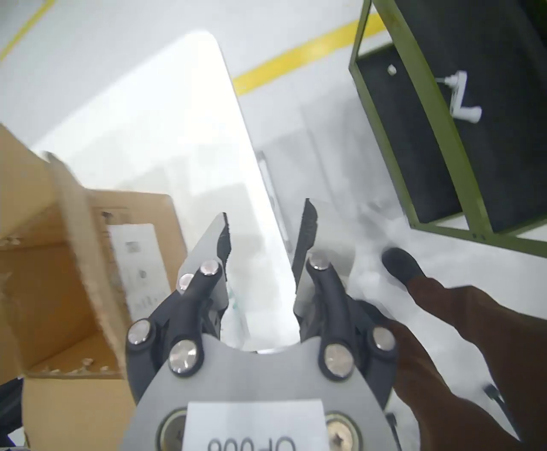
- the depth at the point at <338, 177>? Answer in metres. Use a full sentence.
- The depth of the point at <338, 177> is 0.885 metres.
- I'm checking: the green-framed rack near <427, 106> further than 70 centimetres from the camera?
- No.
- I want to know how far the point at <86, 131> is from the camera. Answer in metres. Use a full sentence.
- The estimated depth of the point at <86, 131> from the camera is 0.420 metres.
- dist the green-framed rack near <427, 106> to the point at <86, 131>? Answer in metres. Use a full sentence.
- The estimated distance from the point at <86, 131> to the green-framed rack near <427, 106> is 0.748 metres.
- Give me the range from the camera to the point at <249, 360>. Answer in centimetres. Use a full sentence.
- The camera sees the point at <249, 360> at a depth of 5.7 centimetres.
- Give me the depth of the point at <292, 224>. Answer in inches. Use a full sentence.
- From the viewpoint of this photo, the point at <292, 224> is 37.1 inches away.
